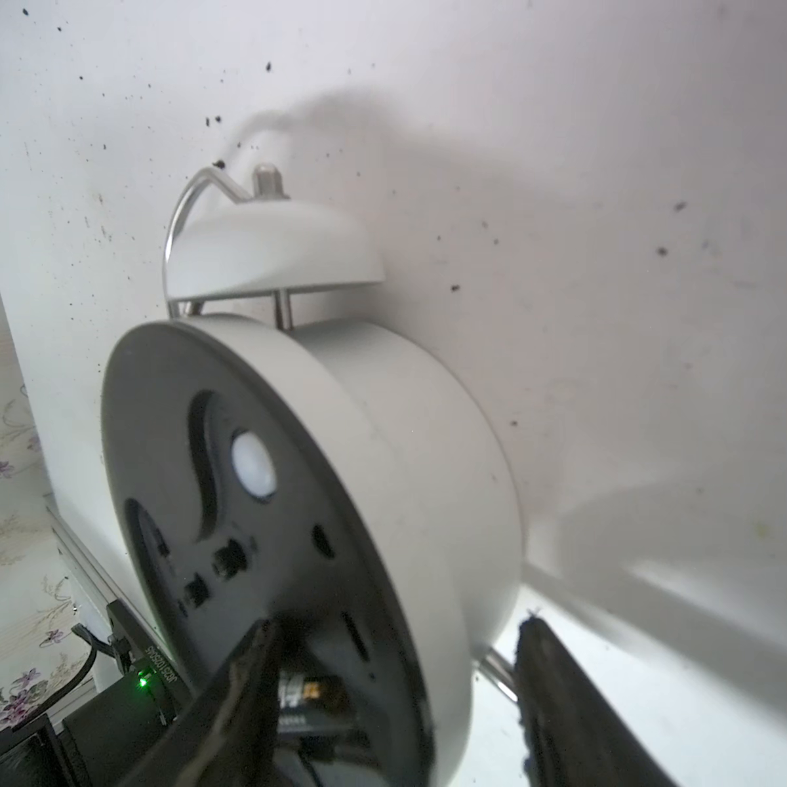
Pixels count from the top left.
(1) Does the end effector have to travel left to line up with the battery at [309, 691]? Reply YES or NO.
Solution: YES
